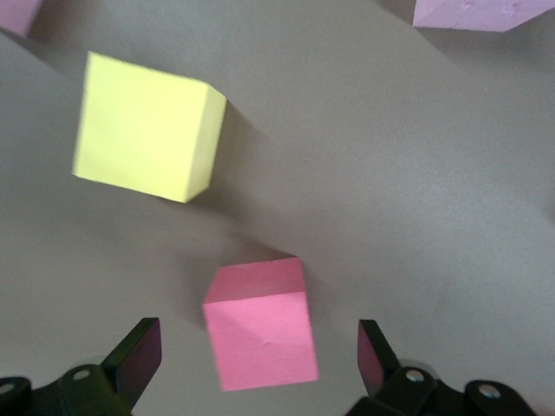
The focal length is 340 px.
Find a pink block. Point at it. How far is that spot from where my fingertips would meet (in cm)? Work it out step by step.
Where the fingertips would meet: pixel (259, 338), depth ≈ 16.4 cm
Pink block: pixel (255, 308), depth ≈ 19.1 cm
Ahead = object depth - fingertip depth = 19.1 - 16.4 = 2.7 cm
Right of the fingertips ≈ -0.4 cm
Down from the fingertips ≈ -0.7 cm
Distance = √(ahead² + right² + down²) = √(2.7² + (-0.4)² + (-0.7)²) = 2.8 cm
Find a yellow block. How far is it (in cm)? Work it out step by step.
Pixel: (149, 130)
Edges: (131, 189), (160, 72)
Size in the image = √((160 - 131)² + (189 - 72)²) = 121 px
Physical size ≈ 6.1 cm
Distance from the camera = focal length × physical size / size in the image = 340 × 6.1 / 121 = 17.1 cm
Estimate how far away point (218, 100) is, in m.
0.20
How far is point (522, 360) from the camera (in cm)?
26.5
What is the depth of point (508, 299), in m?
0.25
